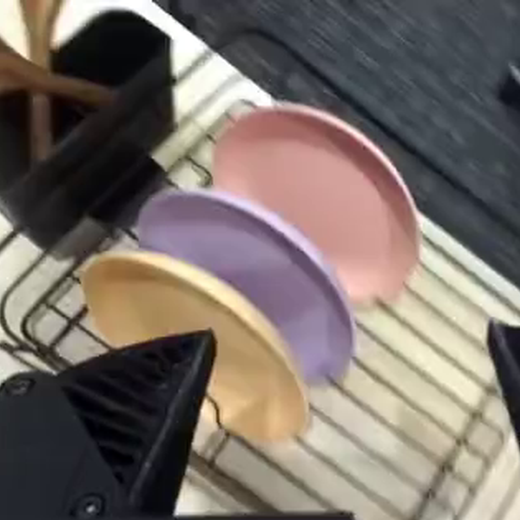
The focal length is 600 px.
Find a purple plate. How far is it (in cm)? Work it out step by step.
Location: (202, 225)
Edge pixels: (162, 192), (352, 346)
Size in the image = sqrt((352 - 162)^2 + (346 - 192)^2) = 245 px
Real size: about 15.3 cm
Depth = focal length * real size / size in the image = 600 * 15.3 / 245 = 37.5 cm
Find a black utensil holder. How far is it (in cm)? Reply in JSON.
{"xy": [96, 175], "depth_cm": 42.2}
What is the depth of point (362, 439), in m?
0.49
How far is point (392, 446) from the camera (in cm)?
49.7
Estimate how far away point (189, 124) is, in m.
0.53
